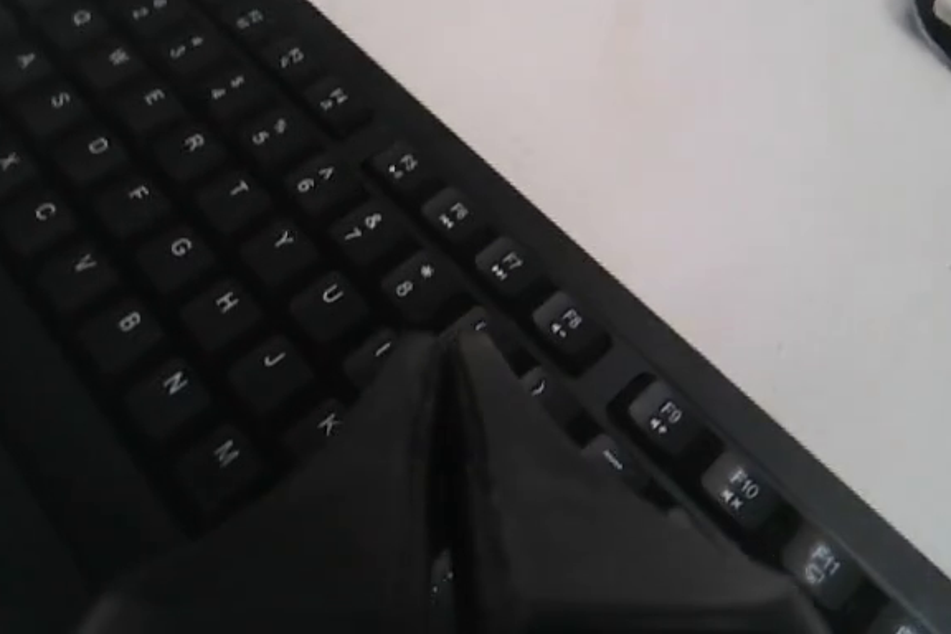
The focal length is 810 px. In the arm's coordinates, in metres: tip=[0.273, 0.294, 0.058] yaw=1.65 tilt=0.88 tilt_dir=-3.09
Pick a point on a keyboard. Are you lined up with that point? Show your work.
Keyboard: at (152, 222)
Going straight down, the gripper lands at: (420, 496)
Error right in the image: about -0.064 m
Error up in the image: about 0.061 m
Image right, in the arm's axes = (cos(yaw), sin(yaw)) = (cos(1.65), sin(1.65)) = (-0.079, 0.997)
Image up, in the arm's axes = (-sin(yaw), cos(yaw)) = (-0.997, -0.079)
Move = error right * image right + error up * image up = -0.064 * (-0.079, 0.997) + 0.061 * (-0.997, -0.079) = (-0.056, -0.069) m
Target = tip + move = (0.273, 0.294) + (-0.056, -0.069) = (0.217, 0.225) m
Distance to move = sqrt((-0.056)^2 + (-0.069)^2) = 0.089 m
Lined up (within 0.02 m)? 0.089 >= 0.02, so no
